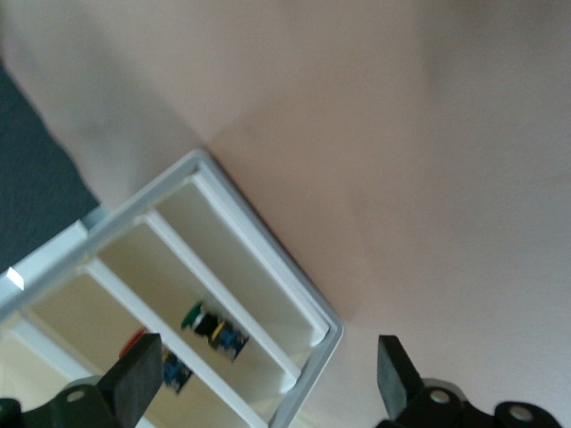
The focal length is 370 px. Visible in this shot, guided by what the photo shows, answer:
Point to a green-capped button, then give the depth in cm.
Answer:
[214,328], 43.9 cm

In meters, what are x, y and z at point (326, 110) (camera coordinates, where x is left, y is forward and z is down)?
(-0.030, 0.264, -0.075)

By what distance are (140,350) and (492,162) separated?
21.1 cm

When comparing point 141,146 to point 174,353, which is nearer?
point 174,353

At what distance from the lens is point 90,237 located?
306 mm

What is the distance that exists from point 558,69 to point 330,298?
0.325 metres

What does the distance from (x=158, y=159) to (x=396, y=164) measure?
320mm

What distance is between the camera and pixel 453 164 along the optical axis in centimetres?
23.2

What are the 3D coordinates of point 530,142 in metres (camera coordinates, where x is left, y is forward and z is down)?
(-0.134, 0.196, -0.039)

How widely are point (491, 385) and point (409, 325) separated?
0.095 meters

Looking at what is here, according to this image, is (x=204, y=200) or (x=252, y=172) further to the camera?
(x=204, y=200)

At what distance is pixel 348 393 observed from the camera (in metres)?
0.599

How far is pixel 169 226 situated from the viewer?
0.367m

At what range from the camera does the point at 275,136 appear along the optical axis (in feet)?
1.031

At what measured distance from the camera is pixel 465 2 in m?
0.175

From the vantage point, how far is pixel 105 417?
3.52 inches

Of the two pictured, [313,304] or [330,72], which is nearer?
[330,72]

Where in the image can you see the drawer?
(82, 312)

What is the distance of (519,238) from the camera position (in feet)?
0.776
